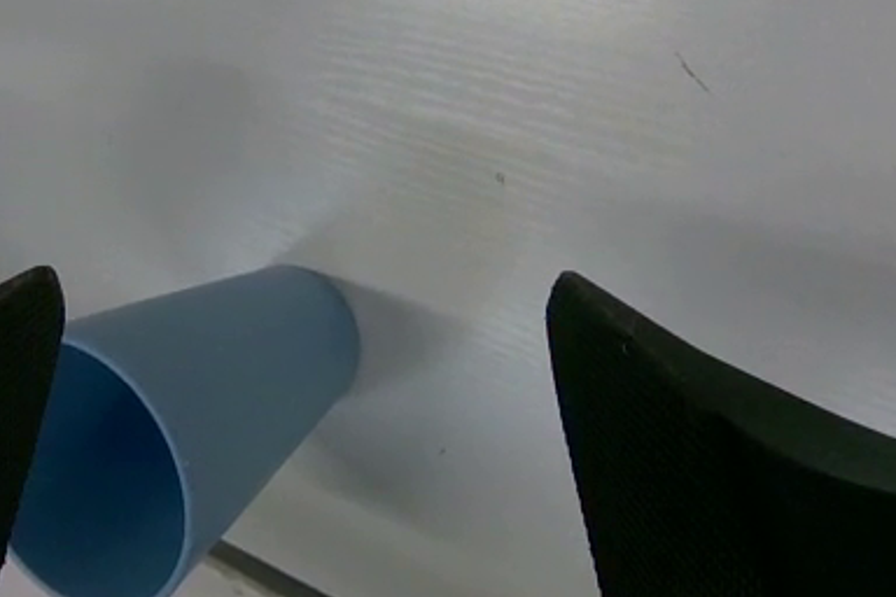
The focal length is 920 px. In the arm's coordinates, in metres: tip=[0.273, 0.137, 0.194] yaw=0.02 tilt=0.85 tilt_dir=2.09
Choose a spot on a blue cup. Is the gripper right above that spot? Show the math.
Blue cup: pixel (185, 397)
Where the gripper would land: (583, 155)
Gap right in the picture ~ -0.078 m
Gap up in the picture ~ -0.059 m
Picture right, in the arm's axes = (cos(yaw), sin(yaw)) = (cos(0.02), sin(0.02)) = (1.000, 0.020)
Picture up, in the arm's axes = (-sin(yaw), cos(yaw)) = (-0.020, 1.000)
Move = gap right * picture right + gap up * picture up = -0.078 * (1.000, 0.020) + (-0.059) * (-0.020, 1.000) = (-0.077, -0.061) m
New position = tip + move = (0.273, 0.137) + (-0.077, -0.061) = (0.196, 0.076) m
Length of the move = sqrt((-0.077)**2 + (-0.061)**2) = 0.098 m
Lined up (within 0.02 m)? 0.098 >= 0.02, so no
